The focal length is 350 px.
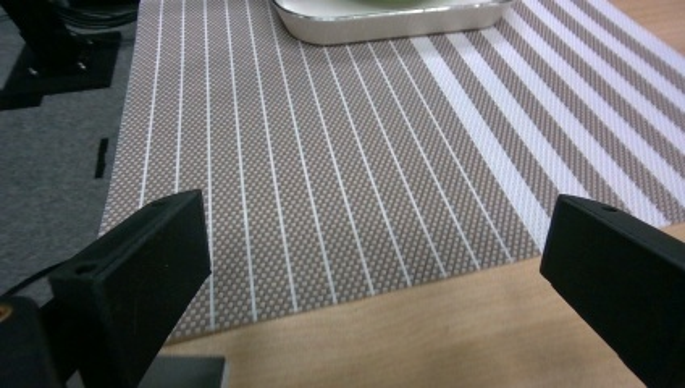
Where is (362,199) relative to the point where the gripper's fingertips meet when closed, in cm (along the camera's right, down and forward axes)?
(-0.2, -0.5, 2.6)

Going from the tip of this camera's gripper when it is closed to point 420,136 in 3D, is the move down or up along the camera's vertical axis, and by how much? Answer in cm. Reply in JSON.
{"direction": "up", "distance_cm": 3.4}

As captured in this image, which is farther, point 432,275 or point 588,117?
point 588,117

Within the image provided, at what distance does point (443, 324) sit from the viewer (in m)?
0.113

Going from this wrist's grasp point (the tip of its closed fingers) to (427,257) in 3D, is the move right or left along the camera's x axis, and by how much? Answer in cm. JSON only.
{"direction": "right", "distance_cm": 2.1}

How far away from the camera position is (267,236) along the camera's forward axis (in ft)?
0.425

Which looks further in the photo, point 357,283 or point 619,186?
point 619,186

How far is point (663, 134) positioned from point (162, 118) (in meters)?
0.237

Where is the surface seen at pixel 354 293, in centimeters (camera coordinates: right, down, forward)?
(0.4, 3.3, 11.8)

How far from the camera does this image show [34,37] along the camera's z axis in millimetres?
1038

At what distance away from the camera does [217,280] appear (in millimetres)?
119

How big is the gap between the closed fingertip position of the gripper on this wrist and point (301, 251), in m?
0.030

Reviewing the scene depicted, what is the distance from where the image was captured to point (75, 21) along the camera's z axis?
122.8 centimetres

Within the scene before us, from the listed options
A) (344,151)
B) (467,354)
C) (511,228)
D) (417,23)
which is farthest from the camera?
(417,23)

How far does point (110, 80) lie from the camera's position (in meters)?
1.112

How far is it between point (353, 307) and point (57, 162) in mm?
1116

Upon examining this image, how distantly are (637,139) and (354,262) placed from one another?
148 millimetres

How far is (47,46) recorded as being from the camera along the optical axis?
3.495ft

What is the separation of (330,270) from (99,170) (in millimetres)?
1014

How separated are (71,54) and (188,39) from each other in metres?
1.235

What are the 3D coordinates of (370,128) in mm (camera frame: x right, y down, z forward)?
(13, -31, 163)

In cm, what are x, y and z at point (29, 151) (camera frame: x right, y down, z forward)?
(-84.6, -11.7, 94.2)

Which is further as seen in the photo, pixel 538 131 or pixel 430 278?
pixel 538 131

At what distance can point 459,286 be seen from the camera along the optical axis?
0.120 meters

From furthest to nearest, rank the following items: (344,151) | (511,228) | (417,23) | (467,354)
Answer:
1. (417,23)
2. (344,151)
3. (511,228)
4. (467,354)

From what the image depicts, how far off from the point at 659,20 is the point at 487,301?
245 millimetres

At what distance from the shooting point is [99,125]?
1.004 m
